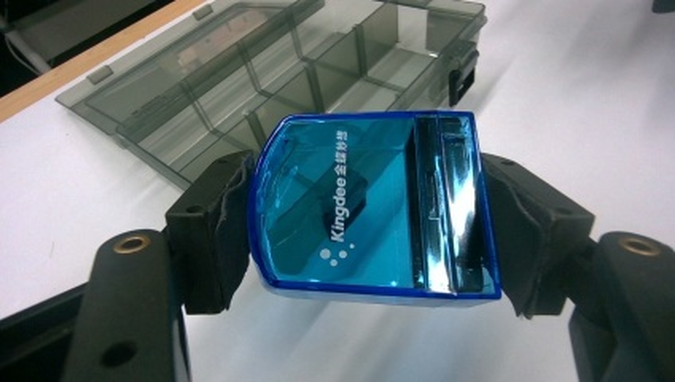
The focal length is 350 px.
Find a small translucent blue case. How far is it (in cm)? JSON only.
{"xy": [371, 226], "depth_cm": 8.7}
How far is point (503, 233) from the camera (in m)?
0.085
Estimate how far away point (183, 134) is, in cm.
23.4
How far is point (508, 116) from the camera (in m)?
0.211
